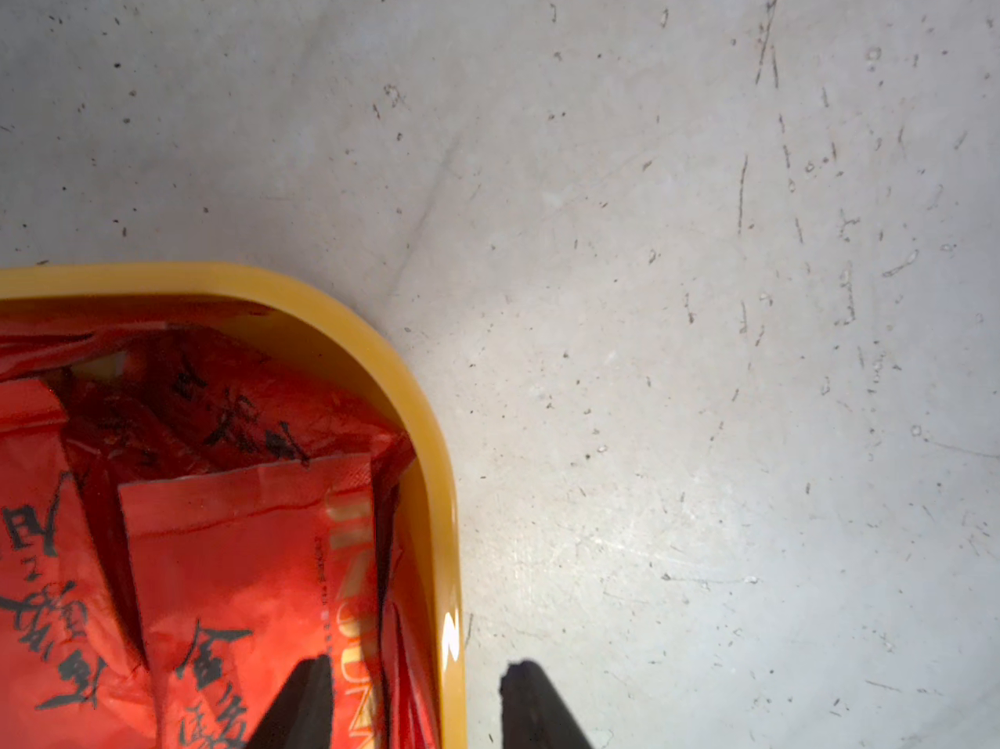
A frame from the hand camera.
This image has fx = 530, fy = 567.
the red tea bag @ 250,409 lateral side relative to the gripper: left
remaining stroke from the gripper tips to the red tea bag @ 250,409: 0.063 m
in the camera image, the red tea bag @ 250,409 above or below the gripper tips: above
